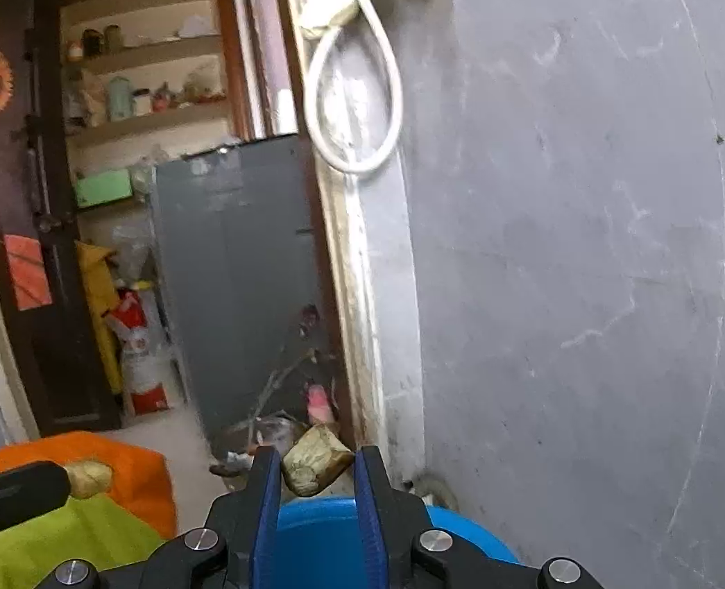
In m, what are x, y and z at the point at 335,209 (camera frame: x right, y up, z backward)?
(-0.048, 0.161, -0.791)

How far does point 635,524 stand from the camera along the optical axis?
0.389m

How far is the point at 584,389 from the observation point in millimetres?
477

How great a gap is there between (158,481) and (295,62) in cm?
79.2

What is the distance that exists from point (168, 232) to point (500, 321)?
80.5 cm

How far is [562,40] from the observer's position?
391 mm

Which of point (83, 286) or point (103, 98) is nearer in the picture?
point (83, 286)

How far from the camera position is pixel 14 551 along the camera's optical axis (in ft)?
0.476

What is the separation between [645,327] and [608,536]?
0.285 meters

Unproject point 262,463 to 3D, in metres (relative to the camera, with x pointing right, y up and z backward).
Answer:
(-0.026, -0.044, -0.104)

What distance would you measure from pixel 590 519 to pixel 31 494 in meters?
0.611

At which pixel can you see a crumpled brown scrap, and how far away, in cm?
[315, 458], 11.2 cm

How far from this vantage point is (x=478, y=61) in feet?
1.741

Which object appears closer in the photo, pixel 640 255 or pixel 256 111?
pixel 640 255

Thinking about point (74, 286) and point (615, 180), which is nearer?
point (615, 180)

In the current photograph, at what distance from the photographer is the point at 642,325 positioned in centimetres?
38.8

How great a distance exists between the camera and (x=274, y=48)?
4.790 feet

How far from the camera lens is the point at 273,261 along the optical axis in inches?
44.06
